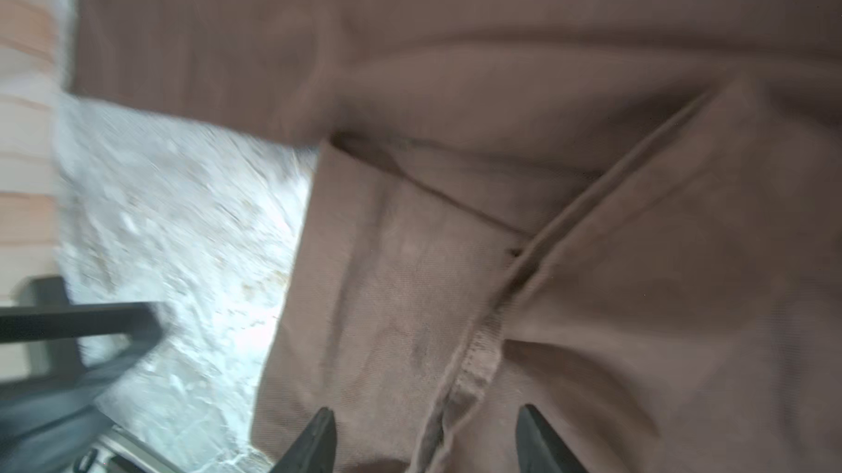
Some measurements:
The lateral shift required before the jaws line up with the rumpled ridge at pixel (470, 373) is 2.3 centimetres right.
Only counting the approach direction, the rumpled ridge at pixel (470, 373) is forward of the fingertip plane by 4.0 centimetres.
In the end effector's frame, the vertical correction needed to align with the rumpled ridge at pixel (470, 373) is 2.4 centimetres down.
